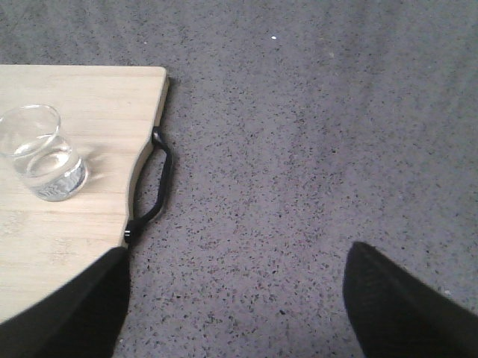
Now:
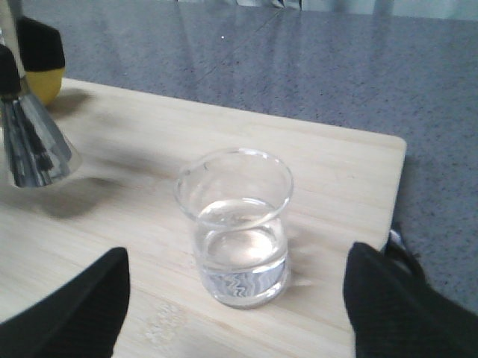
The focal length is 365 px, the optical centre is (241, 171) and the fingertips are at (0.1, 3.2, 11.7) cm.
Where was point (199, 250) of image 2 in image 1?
[22, 174]
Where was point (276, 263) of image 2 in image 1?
[75, 168]
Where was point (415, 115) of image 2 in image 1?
[181, 45]
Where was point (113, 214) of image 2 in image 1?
out of view
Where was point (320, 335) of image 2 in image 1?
[109, 199]
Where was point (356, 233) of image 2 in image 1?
[131, 139]
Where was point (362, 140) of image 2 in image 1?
[135, 74]
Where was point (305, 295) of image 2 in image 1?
[100, 183]
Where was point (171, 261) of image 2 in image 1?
[10, 188]
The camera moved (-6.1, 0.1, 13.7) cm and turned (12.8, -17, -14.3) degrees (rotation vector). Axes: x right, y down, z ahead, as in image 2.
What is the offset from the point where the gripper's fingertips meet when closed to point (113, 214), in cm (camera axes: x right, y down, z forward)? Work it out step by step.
Match in image 1: out of view, so can't triangulate
Depth: about 22.5 cm
Right of the camera = (x - centre x) * depth / focal length = (113 - 241) * 22.5 / 365 = -7.9 cm
Down from the camera = (y - centre y) * depth / focal length = (214 - 171) * 22.5 / 365 = 2.7 cm
From the fingertips = (right, down, depth) - fingertips = (-7.9, 2.7, 22.5) - (0.1, 3.2, 11.7) = (-8.0, -0.5, 10.8) cm
If I closed now, would that point be between the fingertips? no
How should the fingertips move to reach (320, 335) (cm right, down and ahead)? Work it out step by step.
Match in image 1: (109, 199)
Lens distortion: small
Corrected for the turn = (109, 199) rotated by (-12.8, 17, 14.3) degrees = (207, 259)
Parallax in x = 207 - 320 = -113 px
Pixels from centre = 207 - 241 = -34 px
Depth = (focal length * move right - pixels from centre * move ahead) / parallax = (365 * (-6.1) - (-34) * 13.7) / (-113) = (-2226.5 - (-465.8)) / (-113) = -1760.7 / (-113) = 15.6 cm
Right of the camera = (x - centre x) * depth / focal length = (320 - 241) * 15.6 / 365 = 3.4 cm
Down from the camera = (y - centre y) * depth / focal length = (335 - 171) * 15.6 / 365 = 7.0 cm
From the fingertips = (right, down, depth) - fingertips = (3.4, 7.0, 15.6) - (0.1, 3.2, 11.7) = (3.3, 3.8, 3.9) cm
If I closed now, would that point be between the fingertips? no
